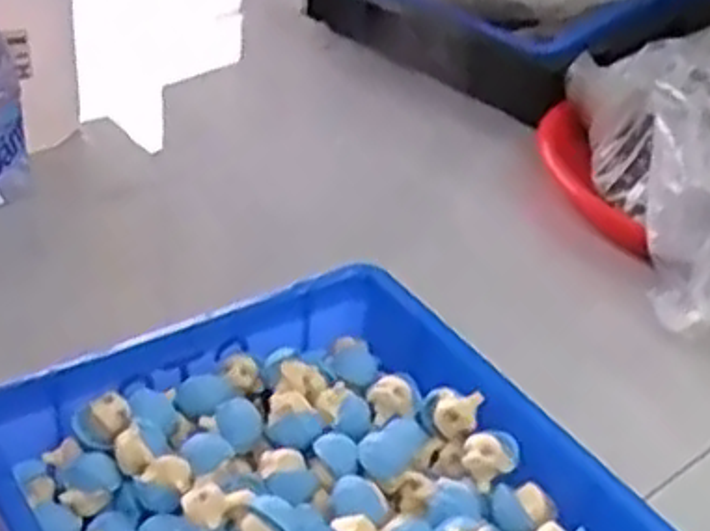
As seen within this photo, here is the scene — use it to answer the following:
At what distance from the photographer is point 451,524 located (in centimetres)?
47.0

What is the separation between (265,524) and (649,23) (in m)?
0.60

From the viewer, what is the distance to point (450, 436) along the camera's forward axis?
0.54 meters

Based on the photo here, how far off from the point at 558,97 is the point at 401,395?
0.36m

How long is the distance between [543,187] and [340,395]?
30.6 cm

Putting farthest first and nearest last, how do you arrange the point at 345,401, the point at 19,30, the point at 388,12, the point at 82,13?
1. the point at 82,13
2. the point at 388,12
3. the point at 19,30
4. the point at 345,401

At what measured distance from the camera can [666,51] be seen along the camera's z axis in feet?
2.61

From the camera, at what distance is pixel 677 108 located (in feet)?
2.19

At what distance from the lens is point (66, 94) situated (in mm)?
783

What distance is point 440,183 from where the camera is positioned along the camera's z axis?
2.756ft

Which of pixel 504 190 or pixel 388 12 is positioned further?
pixel 388 12

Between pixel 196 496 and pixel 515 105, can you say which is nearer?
pixel 196 496

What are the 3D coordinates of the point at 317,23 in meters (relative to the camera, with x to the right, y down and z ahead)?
(-0.034, -0.226, 0.987)

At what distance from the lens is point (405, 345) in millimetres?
601

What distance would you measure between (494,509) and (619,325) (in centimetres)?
23.3

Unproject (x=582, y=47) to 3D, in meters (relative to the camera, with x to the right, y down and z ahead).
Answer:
(0.173, -0.167, 0.832)

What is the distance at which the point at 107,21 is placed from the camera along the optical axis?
3.796 ft

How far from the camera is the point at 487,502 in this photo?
1.689 feet

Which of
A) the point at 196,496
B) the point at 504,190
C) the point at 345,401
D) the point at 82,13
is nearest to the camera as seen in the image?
the point at 196,496

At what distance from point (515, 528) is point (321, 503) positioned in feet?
0.29

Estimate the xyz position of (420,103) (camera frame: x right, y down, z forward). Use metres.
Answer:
(0.052, -0.131, 0.870)

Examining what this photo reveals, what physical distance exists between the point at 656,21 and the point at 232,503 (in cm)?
60.8
